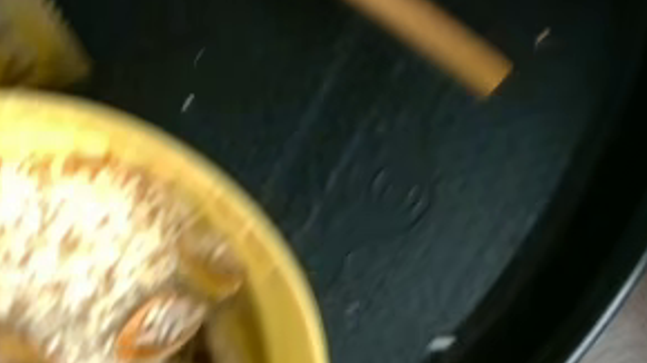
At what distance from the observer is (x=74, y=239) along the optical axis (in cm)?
16.2

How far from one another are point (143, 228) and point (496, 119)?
0.306ft

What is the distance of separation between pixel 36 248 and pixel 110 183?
0.075 ft

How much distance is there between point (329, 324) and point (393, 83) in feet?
0.214

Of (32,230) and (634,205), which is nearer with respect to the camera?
(32,230)

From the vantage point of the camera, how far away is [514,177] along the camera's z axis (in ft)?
0.635

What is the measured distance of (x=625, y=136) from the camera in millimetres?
191

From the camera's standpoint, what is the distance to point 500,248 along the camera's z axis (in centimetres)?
19.6

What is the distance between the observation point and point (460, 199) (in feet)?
0.631

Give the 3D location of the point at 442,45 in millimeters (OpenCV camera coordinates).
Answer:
(24, -27, 147)

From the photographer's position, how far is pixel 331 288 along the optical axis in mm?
191

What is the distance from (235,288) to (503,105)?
8.4 cm

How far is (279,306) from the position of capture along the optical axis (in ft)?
0.504

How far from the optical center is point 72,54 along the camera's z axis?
167 mm

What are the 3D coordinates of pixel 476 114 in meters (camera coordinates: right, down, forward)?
(0.039, -0.017, 0.189)

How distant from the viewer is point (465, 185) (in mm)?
192

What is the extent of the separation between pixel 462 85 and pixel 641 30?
0.049 metres

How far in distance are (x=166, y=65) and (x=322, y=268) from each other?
2.53 inches

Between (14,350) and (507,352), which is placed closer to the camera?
(14,350)

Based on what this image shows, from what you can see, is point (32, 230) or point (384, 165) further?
point (384, 165)

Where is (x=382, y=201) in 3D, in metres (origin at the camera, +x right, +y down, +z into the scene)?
(0.015, 0.006, 0.189)
